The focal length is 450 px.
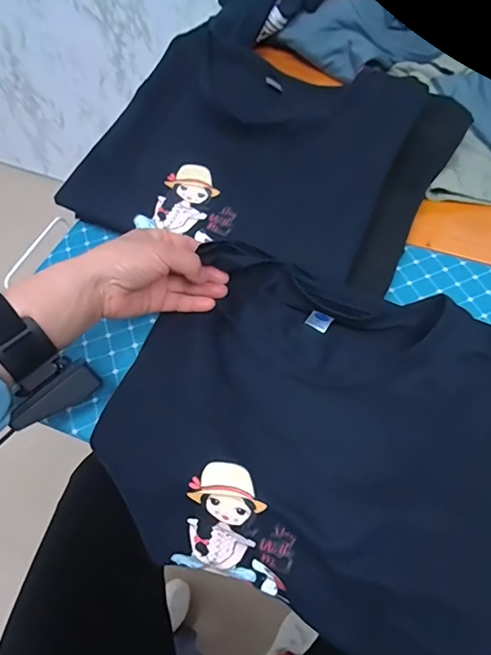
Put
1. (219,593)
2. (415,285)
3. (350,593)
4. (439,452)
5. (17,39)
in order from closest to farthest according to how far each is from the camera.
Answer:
(350,593), (439,452), (415,285), (219,593), (17,39)

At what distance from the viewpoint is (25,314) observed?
1.018 feet

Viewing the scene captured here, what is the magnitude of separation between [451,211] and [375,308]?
0.185 meters

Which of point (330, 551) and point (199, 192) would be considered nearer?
point (330, 551)

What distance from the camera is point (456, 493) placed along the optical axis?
1.018ft

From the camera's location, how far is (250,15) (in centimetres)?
64.5

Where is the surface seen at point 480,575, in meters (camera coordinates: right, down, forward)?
(0.151, 0.159, 0.286)

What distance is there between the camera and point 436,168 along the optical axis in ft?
1.586

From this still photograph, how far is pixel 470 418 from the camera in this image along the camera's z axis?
340 millimetres

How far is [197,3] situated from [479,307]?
0.971 metres

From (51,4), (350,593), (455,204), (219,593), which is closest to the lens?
(350,593)

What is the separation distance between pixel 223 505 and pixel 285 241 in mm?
247

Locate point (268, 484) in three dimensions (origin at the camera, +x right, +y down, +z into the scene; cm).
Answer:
(1.6, 11.2, 31.9)

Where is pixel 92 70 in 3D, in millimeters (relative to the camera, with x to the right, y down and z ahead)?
(-429, -721, 1251)

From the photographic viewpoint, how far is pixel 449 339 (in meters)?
0.378

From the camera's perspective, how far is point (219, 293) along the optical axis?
1.382ft

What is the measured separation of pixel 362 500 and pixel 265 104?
43.4 centimetres

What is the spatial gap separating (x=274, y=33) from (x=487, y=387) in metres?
0.594

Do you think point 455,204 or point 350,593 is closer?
point 350,593

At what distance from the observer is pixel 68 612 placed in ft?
1.638

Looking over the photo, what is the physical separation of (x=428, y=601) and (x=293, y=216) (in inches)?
13.27

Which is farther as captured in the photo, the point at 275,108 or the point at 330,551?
the point at 275,108

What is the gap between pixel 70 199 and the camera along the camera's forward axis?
18.02 inches
